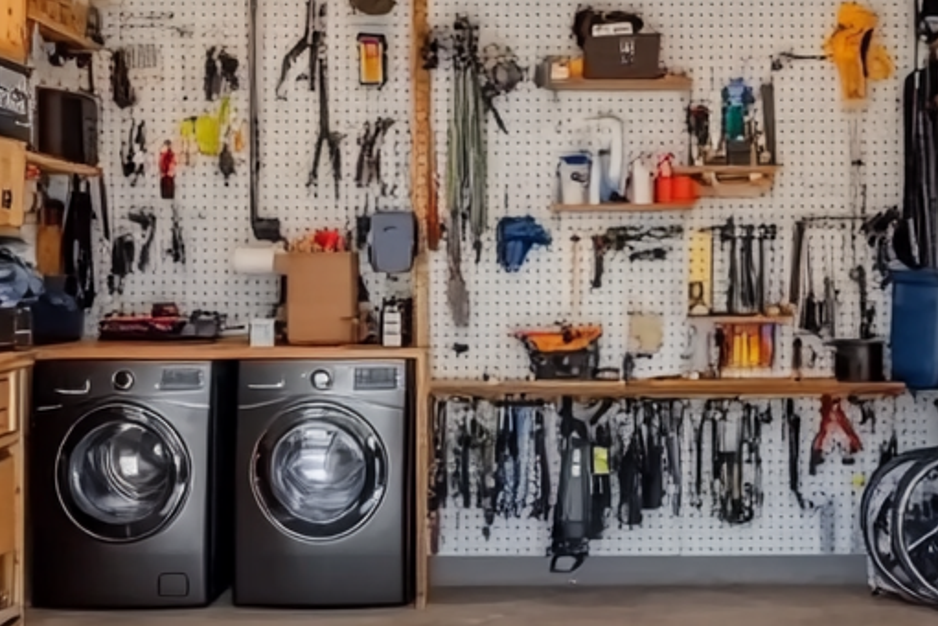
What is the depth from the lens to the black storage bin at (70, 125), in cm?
638.7
